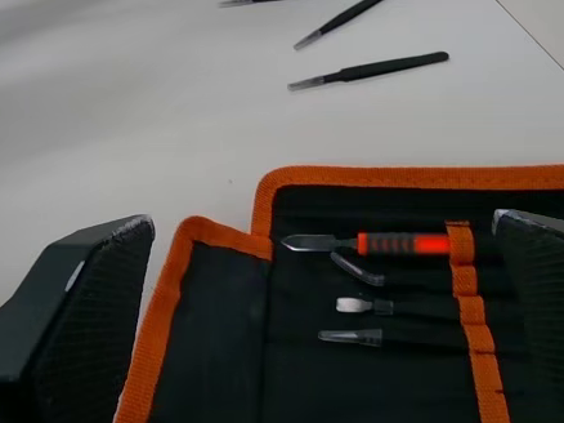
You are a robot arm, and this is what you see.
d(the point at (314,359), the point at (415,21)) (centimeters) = 26.2
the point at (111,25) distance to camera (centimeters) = 36.4
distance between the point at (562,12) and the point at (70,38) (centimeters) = 35.2
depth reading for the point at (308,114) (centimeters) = 30.2
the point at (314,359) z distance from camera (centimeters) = 20.5
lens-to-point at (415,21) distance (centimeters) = 36.0
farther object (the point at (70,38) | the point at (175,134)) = point at (70,38)
